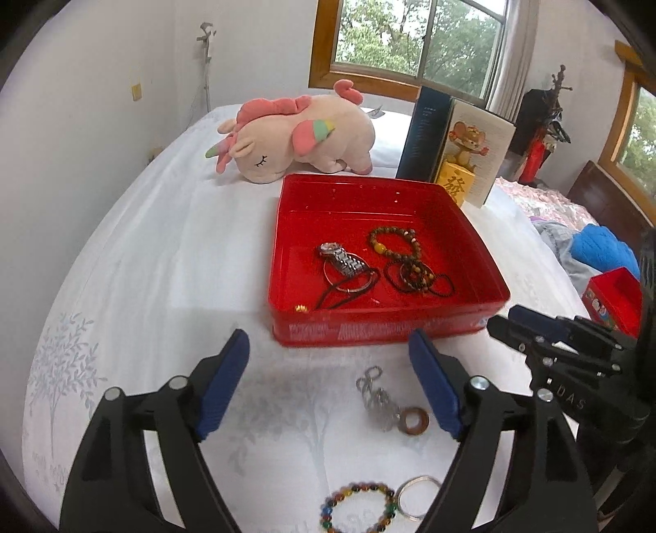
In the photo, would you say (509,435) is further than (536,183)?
No

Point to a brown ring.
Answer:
[404, 427]

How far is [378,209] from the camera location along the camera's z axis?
1.298ft

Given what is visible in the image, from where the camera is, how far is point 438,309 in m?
0.207

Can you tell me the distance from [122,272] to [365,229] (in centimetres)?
37.6

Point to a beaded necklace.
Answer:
[418, 279]

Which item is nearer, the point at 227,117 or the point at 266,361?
the point at 266,361

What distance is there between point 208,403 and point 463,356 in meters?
0.263

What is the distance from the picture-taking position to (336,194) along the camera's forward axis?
14.61 inches

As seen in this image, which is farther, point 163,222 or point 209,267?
point 163,222

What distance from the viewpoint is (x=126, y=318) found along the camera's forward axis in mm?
233

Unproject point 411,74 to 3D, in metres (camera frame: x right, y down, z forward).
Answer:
(0.643, -1.517, 1.438)

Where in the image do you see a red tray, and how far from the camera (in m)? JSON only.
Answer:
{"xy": [385, 327], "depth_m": 0.219}

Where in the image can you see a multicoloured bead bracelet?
[358, 508]

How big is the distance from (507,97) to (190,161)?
7.359 ft

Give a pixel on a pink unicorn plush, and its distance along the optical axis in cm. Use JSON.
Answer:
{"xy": [295, 140], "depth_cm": 36.4}

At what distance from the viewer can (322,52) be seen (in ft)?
4.066

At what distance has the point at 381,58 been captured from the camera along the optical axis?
4.416 ft

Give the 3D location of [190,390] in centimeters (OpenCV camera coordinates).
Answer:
(-4.7, 4.1, 6.9)

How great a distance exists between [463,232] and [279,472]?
35.2 cm

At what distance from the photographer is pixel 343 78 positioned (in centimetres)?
140.1

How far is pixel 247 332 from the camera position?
9.65 inches

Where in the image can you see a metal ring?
[416, 498]
